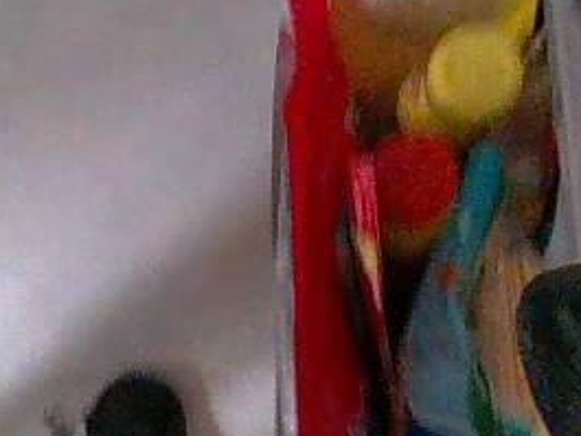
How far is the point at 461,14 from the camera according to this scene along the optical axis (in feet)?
1.000

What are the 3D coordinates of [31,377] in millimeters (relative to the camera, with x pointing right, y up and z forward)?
(-178, -110, 593)

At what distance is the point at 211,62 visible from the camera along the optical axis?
60.1 cm

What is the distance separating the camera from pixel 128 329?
0.596 m

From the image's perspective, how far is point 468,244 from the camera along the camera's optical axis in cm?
25.8

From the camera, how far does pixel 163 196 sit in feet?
1.965

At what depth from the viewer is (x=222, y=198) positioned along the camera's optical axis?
60.0 cm

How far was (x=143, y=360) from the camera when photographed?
1.955 feet

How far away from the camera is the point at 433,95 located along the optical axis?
286 millimetres

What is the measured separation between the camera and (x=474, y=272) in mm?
256
